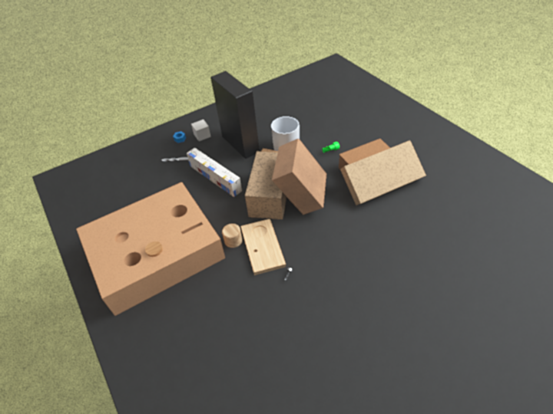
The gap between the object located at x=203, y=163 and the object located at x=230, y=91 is 78 millimetres.
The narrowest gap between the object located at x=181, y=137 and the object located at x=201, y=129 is 23 millimetres.
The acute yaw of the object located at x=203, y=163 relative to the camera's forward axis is 43°.
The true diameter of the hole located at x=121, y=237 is 26 millimetres.
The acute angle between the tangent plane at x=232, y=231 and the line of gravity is 89°.
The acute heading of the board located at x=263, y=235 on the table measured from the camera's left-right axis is 75°.
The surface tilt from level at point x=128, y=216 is 0°.
